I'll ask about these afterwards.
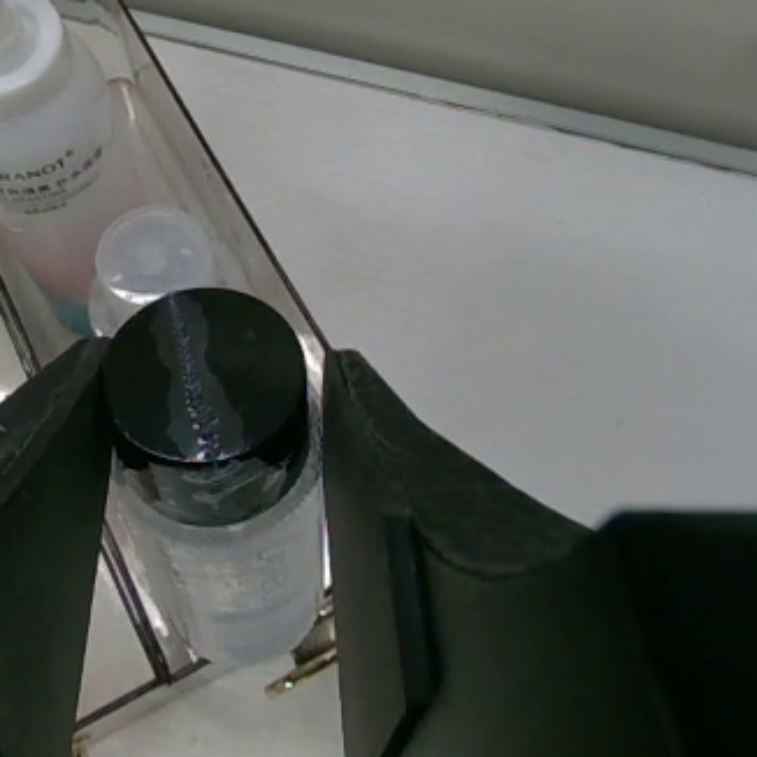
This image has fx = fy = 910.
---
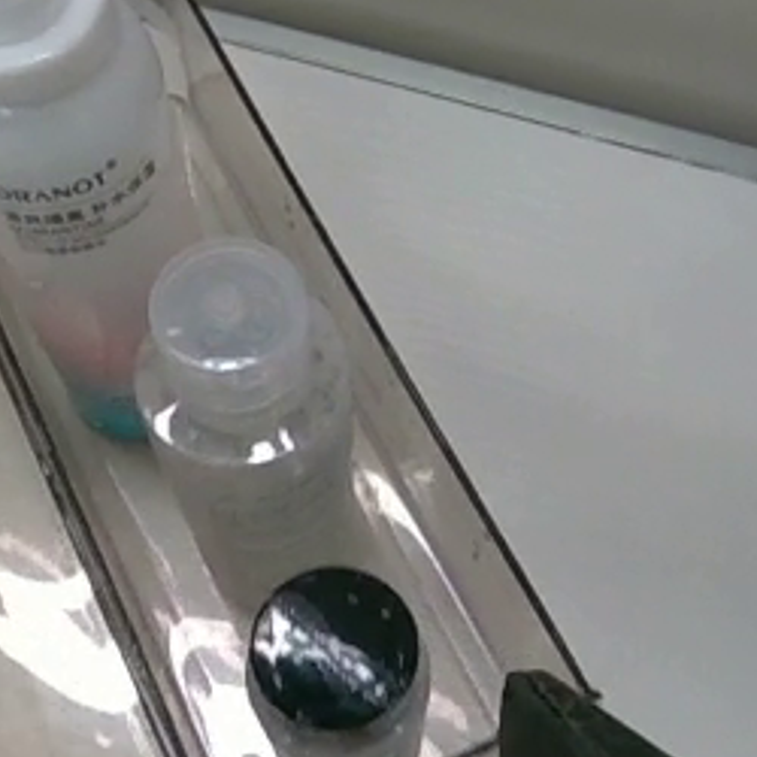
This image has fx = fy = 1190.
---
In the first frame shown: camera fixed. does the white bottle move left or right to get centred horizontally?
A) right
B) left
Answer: A
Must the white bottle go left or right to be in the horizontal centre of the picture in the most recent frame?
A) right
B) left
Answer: A
